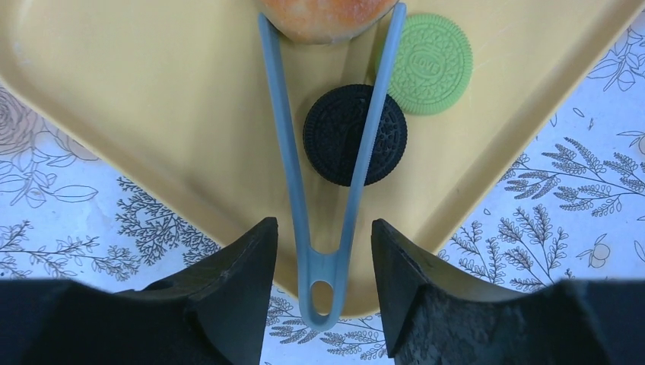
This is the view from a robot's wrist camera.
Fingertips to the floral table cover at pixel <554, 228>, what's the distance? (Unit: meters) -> The distance from the fingertips to the floral table cover at pixel <554, 228> is 0.123 meters.
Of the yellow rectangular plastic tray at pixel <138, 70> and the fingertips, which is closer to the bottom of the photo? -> The fingertips are closer to the bottom edge than the yellow rectangular plastic tray at pixel <138, 70>.
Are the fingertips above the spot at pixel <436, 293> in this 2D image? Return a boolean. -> True.
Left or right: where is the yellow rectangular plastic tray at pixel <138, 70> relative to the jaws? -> To center on the yellow rectangular plastic tray at pixel <138, 70>, the arm must translate left.
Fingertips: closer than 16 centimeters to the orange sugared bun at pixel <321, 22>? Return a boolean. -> true
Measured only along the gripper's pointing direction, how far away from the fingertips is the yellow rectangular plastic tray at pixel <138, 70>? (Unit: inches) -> The fingertips would draw level with the yellow rectangular plastic tray at pixel <138, 70> after a forward move of 2.1 inches.
